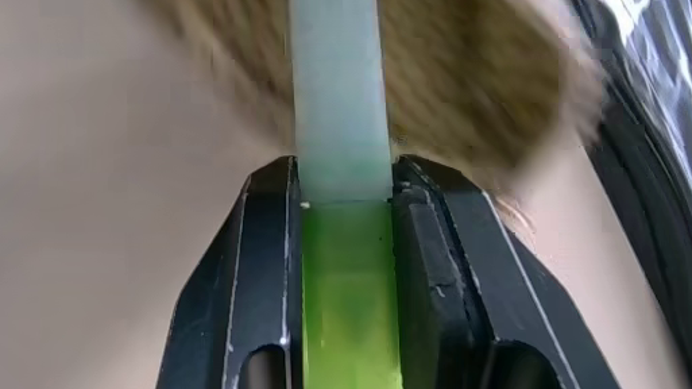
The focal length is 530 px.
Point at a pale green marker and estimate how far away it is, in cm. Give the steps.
Location: (333, 70)
Opposite edges: (297, 152), (389, 146)
Apparent size = sqrt((389 - 297)^2 + (152 - 146)^2) = 92 px
True size: about 1.5 cm
Depth = focal length * true size / apparent size = 530 * 1.5 / 92 = 8.6 cm
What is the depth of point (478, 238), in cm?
6.8
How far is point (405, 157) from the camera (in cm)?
9.5
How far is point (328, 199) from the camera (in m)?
0.085
